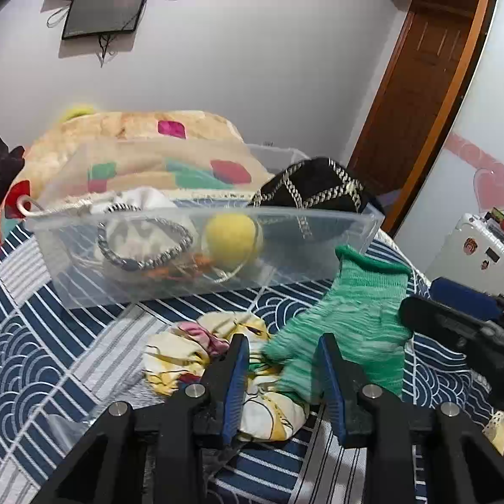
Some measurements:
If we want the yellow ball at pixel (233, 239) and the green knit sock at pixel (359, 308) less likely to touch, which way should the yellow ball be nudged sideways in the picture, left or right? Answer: Left.
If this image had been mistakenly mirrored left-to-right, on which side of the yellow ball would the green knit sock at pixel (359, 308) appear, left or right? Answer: Left.
